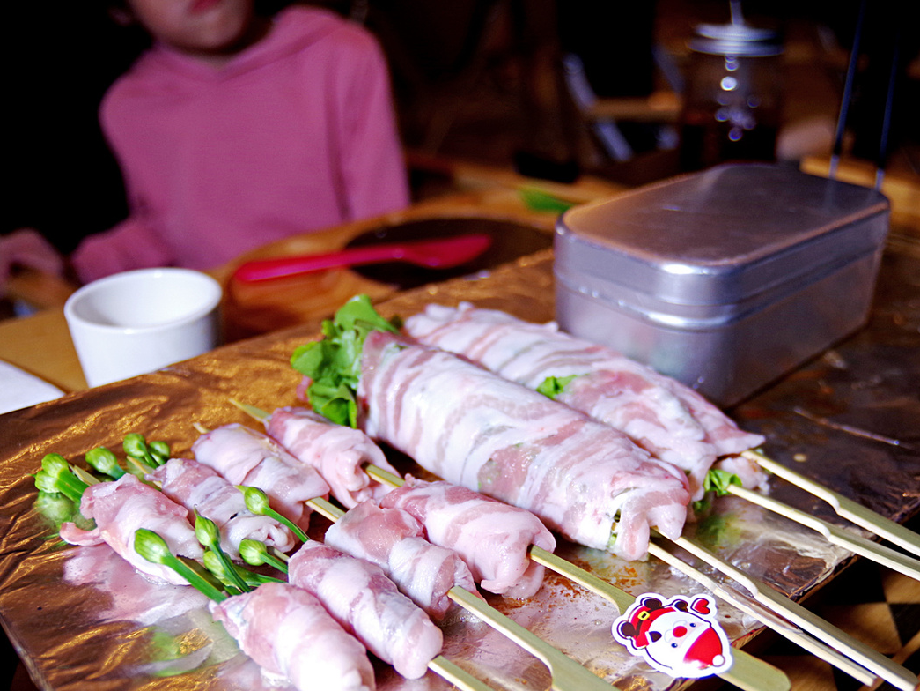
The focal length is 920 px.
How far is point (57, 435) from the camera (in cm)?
35.3
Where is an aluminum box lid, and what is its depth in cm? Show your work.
Position in the image: (717, 234)
Opposite edges: (555, 255), (887, 212)
Size in the image = √((887 - 555)² + (255 - 212)²) = 335 px
Physical size ≈ 13.7 cm
Distance from the camera = focal length × physical size / size in the image = 920 × 13.7 / 335 = 37.6 cm
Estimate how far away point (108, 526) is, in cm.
29.5
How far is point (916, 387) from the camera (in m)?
0.401
